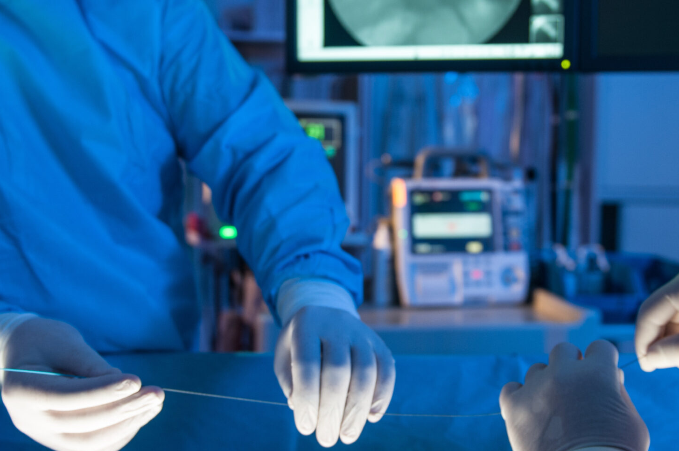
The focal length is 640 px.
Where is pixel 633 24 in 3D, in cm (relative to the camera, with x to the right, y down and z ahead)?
(51, -34, 107)

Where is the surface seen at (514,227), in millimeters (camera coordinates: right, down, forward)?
(548, 5, 1984)

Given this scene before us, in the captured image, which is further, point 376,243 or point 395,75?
point 395,75

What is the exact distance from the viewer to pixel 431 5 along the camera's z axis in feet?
3.83

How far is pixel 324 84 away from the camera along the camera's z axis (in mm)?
3006

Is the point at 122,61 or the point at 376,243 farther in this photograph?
the point at 376,243

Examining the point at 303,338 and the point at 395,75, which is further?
the point at 395,75

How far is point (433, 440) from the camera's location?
2.23 ft

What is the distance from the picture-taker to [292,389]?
2.11 ft

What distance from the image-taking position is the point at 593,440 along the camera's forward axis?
0.51 m

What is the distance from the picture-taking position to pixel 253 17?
2.85 meters

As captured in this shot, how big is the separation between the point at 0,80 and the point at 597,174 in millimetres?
2827

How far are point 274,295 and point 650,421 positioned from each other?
47 centimetres

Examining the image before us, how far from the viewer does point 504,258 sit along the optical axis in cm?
194

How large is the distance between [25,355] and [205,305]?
2.18 meters

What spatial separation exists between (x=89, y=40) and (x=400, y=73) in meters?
0.55

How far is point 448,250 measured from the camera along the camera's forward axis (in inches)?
76.7

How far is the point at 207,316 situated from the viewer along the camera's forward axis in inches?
109

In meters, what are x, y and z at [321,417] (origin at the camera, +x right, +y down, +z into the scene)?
(-0.02, 0.18, 0.63)

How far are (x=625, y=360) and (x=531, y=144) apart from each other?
235cm

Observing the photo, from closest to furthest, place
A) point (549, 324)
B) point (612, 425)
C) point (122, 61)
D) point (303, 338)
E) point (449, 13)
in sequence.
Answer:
1. point (612, 425)
2. point (303, 338)
3. point (122, 61)
4. point (449, 13)
5. point (549, 324)

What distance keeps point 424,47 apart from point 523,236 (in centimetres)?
100

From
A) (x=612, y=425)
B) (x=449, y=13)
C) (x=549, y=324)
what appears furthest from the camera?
(x=549, y=324)
